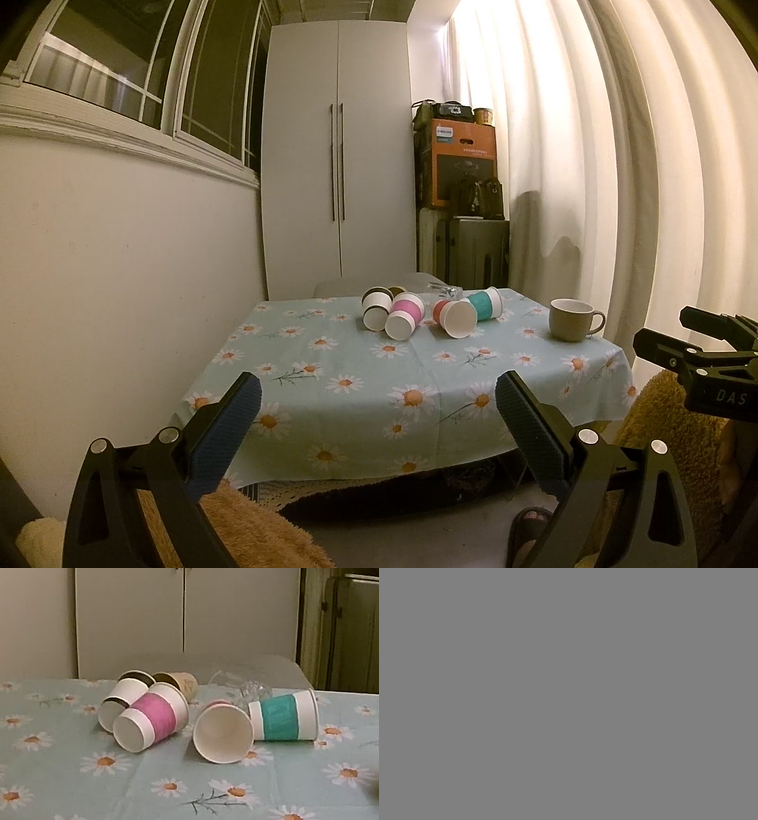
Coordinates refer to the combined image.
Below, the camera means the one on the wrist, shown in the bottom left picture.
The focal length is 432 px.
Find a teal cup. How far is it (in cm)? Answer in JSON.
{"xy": [281, 716], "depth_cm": 57.5}
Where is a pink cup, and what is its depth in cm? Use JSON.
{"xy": [152, 719], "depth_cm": 55.6}
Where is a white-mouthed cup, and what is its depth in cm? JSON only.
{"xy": [222, 730], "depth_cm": 53.2}
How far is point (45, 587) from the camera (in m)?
1.644
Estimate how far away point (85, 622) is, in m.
1.922
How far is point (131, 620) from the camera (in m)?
1.903
